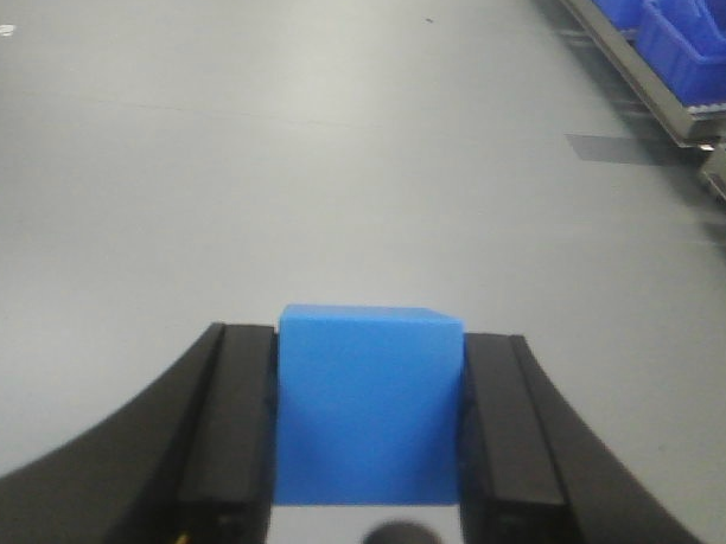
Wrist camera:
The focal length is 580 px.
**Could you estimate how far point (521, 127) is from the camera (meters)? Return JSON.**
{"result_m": 1.90}

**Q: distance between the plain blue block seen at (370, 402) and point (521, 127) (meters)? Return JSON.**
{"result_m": 1.94}

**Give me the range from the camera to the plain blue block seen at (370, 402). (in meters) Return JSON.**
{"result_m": 0.11}

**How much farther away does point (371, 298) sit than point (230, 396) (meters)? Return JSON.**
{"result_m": 1.25}

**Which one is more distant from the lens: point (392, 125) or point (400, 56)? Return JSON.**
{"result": "point (400, 56)"}

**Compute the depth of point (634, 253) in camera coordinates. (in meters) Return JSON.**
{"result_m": 1.59}

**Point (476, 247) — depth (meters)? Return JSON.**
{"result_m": 1.50}

